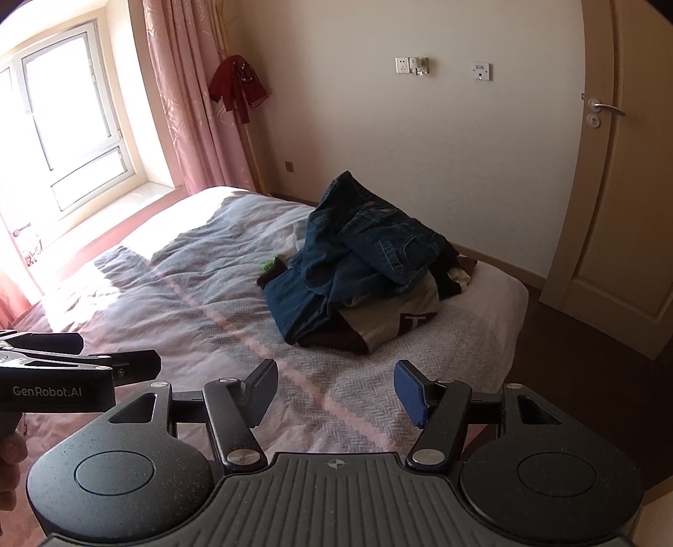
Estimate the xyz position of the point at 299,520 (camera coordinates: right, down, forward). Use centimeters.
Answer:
(-0.6, 3.8, 4.0)

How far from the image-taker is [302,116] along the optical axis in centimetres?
182.7

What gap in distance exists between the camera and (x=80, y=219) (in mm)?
1853

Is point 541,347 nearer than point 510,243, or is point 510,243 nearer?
point 541,347

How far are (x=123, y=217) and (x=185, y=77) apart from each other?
1.028m

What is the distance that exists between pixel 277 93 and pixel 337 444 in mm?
2126

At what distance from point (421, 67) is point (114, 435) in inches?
65.34

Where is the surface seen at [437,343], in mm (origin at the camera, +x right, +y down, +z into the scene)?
(204, 115, 600)

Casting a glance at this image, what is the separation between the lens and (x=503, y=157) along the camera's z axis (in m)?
1.222

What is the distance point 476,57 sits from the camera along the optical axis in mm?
997

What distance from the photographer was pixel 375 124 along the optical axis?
1.565m

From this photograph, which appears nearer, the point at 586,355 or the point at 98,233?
the point at 586,355

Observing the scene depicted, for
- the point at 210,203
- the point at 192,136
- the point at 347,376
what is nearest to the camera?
the point at 347,376

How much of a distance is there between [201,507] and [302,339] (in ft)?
2.061

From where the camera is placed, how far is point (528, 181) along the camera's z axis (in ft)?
3.932

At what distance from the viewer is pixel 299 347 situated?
2.278 feet

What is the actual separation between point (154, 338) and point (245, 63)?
1.787 meters

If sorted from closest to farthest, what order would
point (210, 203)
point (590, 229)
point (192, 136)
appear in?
point (590, 229), point (210, 203), point (192, 136)

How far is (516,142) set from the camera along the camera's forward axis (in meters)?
1.129

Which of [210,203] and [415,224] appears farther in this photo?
[210,203]

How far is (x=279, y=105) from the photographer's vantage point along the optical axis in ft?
6.162

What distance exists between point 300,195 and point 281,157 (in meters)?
0.342

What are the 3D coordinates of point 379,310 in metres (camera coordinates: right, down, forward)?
(0.090, 0.050, 0.648)
